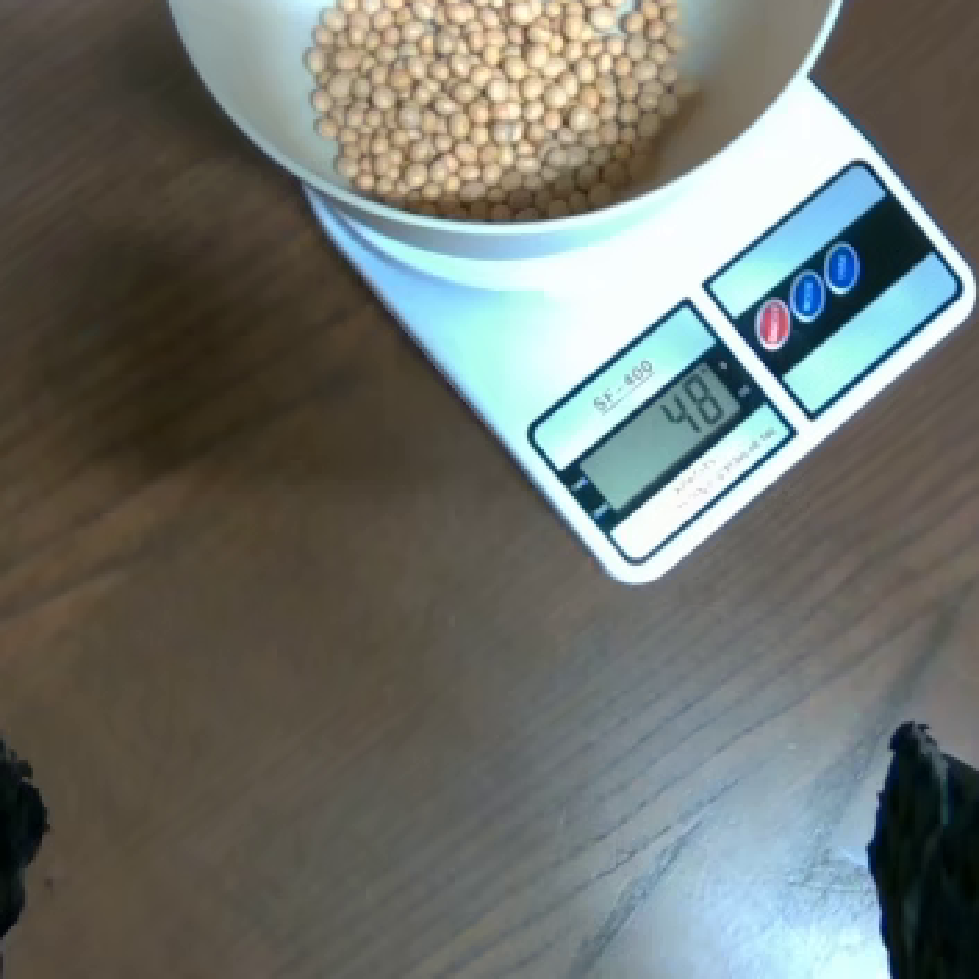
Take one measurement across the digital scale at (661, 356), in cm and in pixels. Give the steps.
Actual size ≈ 15.4 cm
Opposite edges: (466, 398), (827, 98)
Size in pixels = √((827 - 466)² + (398 - 98)²) = 469 px
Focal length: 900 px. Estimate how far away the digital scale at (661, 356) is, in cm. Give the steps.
Depth = focal length × actual size / size in pixels = 900 × 15.4 / 469 = 29.6 cm
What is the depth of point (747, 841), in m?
0.286
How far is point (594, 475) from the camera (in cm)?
28.4
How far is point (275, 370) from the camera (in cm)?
31.0
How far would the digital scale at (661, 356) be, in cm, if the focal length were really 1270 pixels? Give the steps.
Depth = focal length × actual size / size in pixels = 1270 × 15.4 / 469 = 41.7 cm
